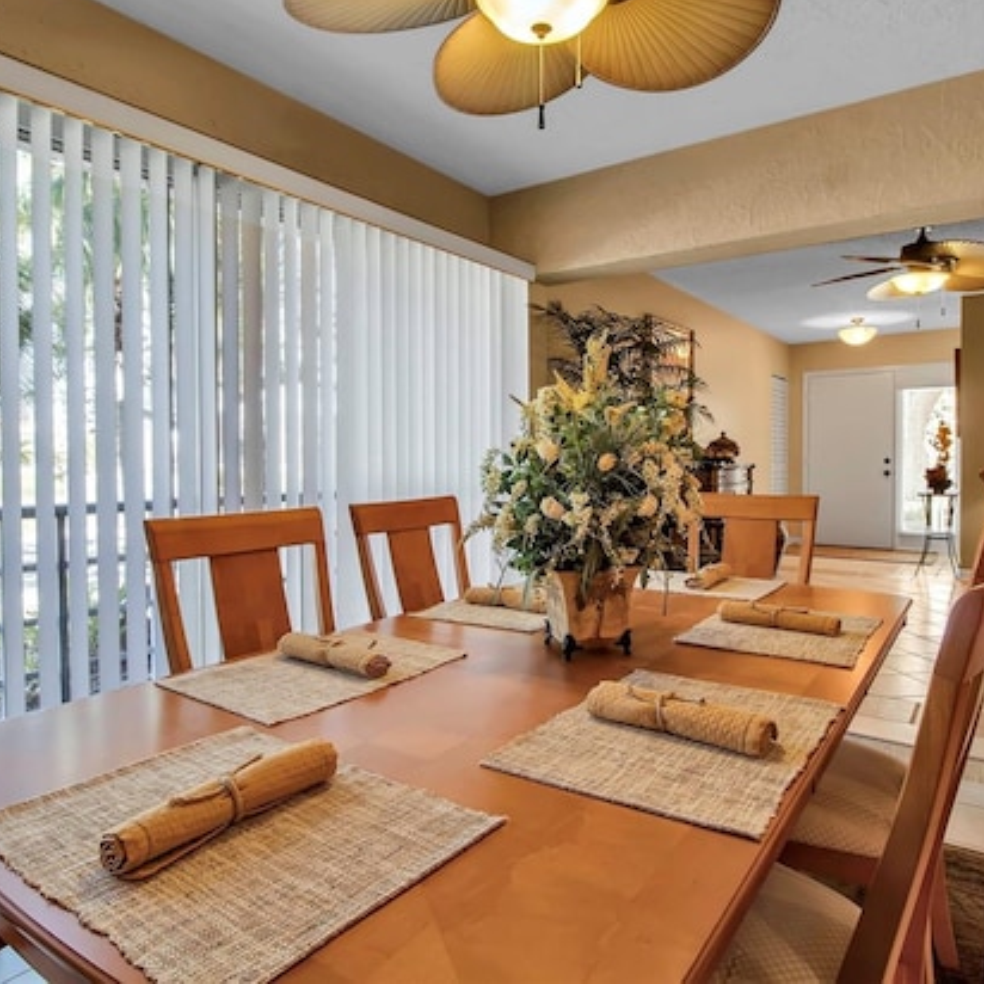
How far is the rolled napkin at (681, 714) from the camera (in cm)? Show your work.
Edges: (588, 694), (778, 740)
Actual size ≈ 29.4 cm
Size in pixels = sqrt((778 - 588)^2 + (740 - 694)^2) = 195 px
Focal length ≈ 750 px
Depth = focal length * actual size / size in pixels = 750 * 29.4 / 195 = 113.1 cm
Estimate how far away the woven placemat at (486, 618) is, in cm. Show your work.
Edges: (414, 612), (540, 631)
Actual size ≈ 33.5 cm
Size in pixels = sqrt((540 - 414)^2 + (631 - 612)^2) = 127 px
Depth = focal length * actual size / size in pixels = 750 * 33.5 / 127 = 197.8 cm
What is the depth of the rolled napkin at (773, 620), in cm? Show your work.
Edges: (718, 609), (842, 626)
Actual size ≈ 29.7 cm
Size in pixels = sqrt((842 - 718)^2 + (626 - 609)^2) = 125 px
Depth = focal length * actual size / size in pixels = 750 * 29.7 / 125 = 178.2 cm
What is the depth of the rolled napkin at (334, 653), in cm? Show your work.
Edges: (281, 637), (391, 665)
Actual size ≈ 23.0 cm
Size in pixels = sqrt((391 - 281)^2 + (665 - 637)^2) = 114 px
Depth = focal length * actual size / size in pixels = 750 * 23.0 / 114 = 151.3 cm
